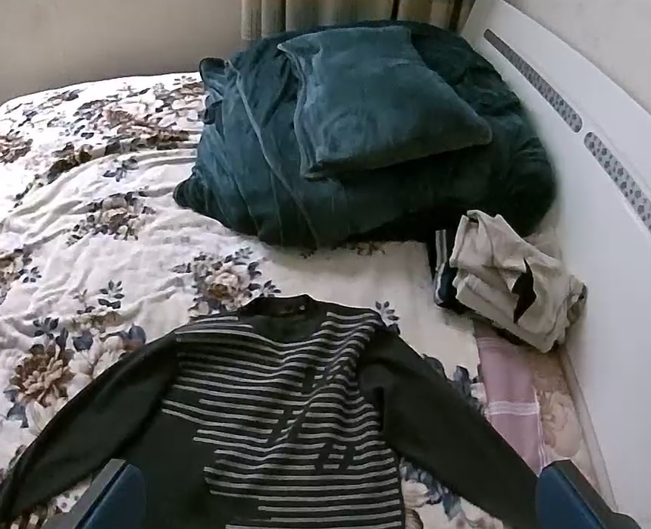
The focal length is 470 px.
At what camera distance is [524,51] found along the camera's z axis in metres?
1.184

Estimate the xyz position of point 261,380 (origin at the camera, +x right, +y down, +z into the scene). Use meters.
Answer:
(-0.107, 0.191, 0.758)

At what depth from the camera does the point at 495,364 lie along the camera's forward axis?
82.8cm

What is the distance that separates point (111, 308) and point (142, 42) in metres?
1.391

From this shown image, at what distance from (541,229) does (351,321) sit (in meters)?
0.533

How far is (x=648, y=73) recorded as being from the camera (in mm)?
735

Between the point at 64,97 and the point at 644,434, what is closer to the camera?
the point at 644,434

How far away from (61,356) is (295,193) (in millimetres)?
565

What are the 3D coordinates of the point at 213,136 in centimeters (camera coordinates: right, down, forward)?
(-29.8, -34.7, 119.2)

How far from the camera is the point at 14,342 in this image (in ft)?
2.540

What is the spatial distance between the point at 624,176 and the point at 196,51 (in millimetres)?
1666

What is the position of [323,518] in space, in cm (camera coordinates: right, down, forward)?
(-0.6, 35.7, 59.2)

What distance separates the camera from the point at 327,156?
95.3 cm

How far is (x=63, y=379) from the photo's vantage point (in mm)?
736

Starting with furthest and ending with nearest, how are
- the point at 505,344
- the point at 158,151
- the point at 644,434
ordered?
the point at 158,151 > the point at 505,344 > the point at 644,434

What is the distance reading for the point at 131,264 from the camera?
94.9 centimetres

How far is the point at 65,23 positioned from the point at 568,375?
2.199m

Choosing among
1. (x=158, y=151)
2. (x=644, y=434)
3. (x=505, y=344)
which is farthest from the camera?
(x=158, y=151)

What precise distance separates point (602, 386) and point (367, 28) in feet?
3.830

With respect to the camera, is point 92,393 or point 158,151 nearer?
point 92,393

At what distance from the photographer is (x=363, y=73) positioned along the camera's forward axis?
1059 millimetres

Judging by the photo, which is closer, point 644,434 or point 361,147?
point 644,434

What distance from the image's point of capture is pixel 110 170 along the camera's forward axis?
1.169 meters
